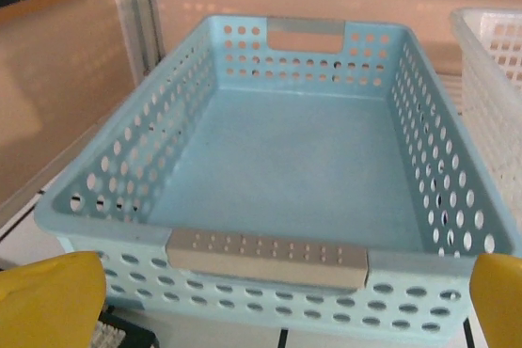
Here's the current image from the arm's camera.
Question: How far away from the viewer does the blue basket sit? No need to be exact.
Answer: Approximately 29cm.

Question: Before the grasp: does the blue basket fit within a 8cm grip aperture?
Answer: No.

